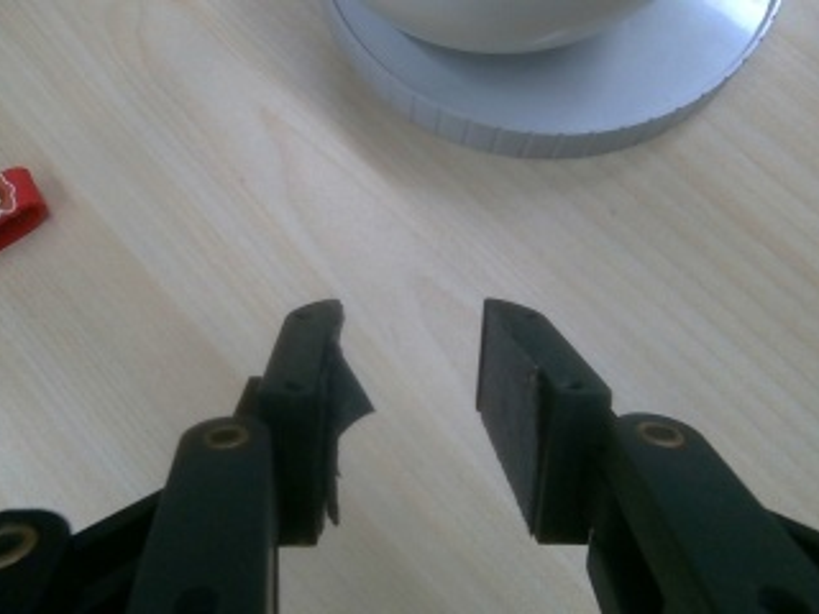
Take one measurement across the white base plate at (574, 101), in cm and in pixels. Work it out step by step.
Real size ≈ 11.9 cm
Opposite edges: (364, 79), (728, 79)
Size in the image = 728 - 364 = 364 px
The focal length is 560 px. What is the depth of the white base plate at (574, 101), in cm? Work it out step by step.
Distance = focal length * real size / size in the image = 560 * 11.9 / 364 = 18.3 cm
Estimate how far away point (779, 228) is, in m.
0.182
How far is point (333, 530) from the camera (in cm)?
16.8
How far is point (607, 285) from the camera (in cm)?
18.1
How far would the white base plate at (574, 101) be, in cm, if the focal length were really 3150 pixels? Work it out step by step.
Distance = focal length * real size / size in the image = 3150 * 11.9 / 364 = 103.0 cm
